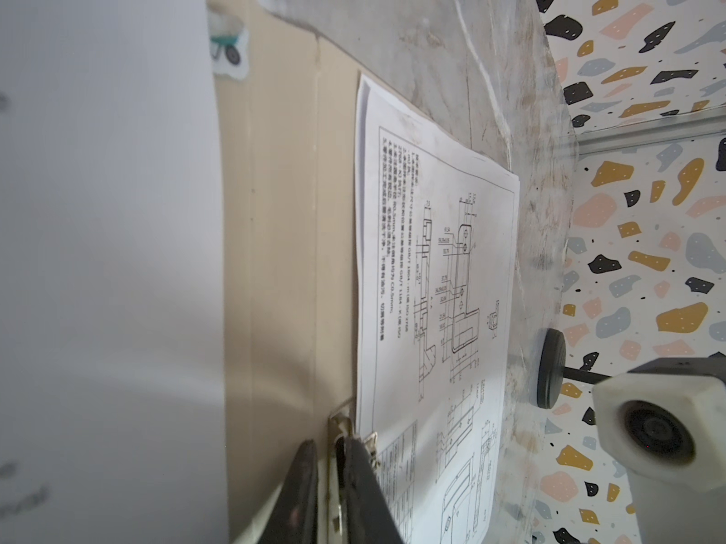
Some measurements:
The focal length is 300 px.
What is the true 3D distance from the text sheet at pixel x=56, y=259 to the drawing sheet at pixel x=434, y=211, in cm?
Answer: Best guess: 13.6 cm.
Between the point at x=174, y=291 and the point at x=476, y=25, how far is it, in cm?
Answer: Just about 20.4 cm.
What's nearer the camera in this picture, the drawing sheet at pixel x=434, y=211 or the text sheet at pixel x=56, y=259?
Answer: the text sheet
Tell me the distance between the point at x=329, y=192 and the point at x=277, y=279. I need it in cm.
Answer: Looks like 3.0 cm.
